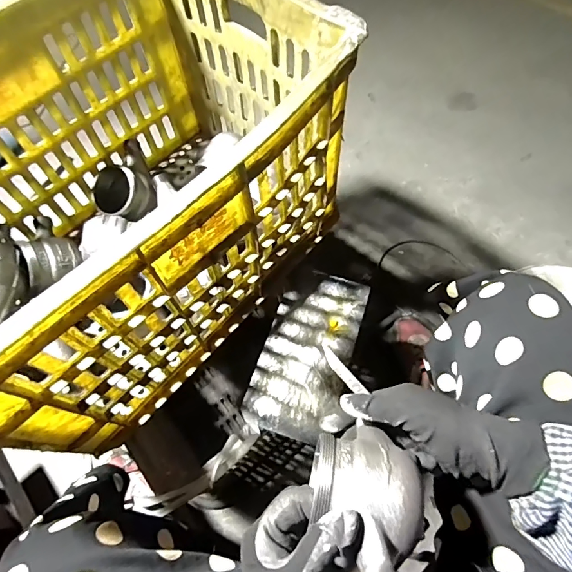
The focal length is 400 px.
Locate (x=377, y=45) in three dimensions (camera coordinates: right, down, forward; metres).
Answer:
(0.333, -0.879, 1.467)

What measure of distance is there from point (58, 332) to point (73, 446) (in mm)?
203

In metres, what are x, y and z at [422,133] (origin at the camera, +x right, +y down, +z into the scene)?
(0.409, -0.456, 1.201)

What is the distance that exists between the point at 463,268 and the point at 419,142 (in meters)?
0.49

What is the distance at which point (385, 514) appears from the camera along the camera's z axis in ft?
0.90

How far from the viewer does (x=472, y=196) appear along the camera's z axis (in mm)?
1020

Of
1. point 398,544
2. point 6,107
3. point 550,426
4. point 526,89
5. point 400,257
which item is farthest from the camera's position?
point 526,89

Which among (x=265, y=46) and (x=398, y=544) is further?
(x=265, y=46)

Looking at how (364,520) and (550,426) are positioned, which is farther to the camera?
(550,426)

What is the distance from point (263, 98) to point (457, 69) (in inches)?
37.47

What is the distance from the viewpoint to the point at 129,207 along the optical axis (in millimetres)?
596

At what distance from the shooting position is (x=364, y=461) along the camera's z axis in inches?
11.69

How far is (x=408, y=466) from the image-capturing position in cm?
29.8

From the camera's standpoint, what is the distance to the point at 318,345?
0.56m

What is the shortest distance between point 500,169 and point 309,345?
811 mm

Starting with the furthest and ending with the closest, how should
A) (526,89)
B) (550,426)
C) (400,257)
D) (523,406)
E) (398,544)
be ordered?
(526,89) > (400,257) > (523,406) > (550,426) > (398,544)

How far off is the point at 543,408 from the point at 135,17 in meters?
0.66

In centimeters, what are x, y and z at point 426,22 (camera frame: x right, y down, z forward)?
(49.0, -91.6, 139.8)

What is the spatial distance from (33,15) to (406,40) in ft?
4.26

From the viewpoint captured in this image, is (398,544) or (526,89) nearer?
(398,544)

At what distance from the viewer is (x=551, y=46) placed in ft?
3.72

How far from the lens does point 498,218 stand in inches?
38.96

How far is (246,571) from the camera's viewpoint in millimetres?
280
